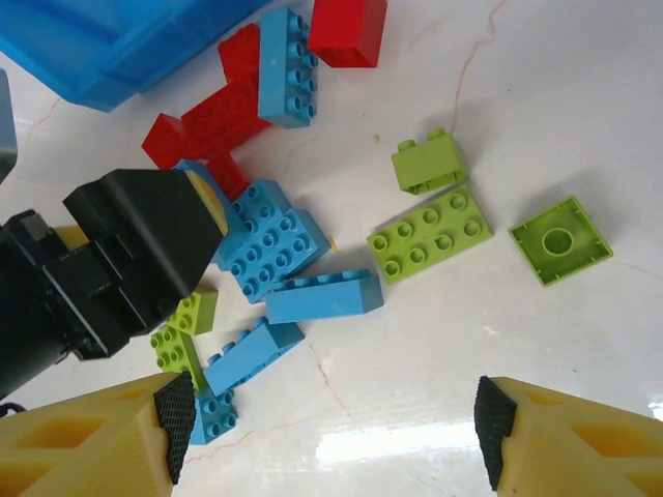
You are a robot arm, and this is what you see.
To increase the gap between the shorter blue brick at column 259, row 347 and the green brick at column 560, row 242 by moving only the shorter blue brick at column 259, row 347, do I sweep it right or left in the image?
left
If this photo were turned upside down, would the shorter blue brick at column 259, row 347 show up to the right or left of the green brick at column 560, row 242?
right
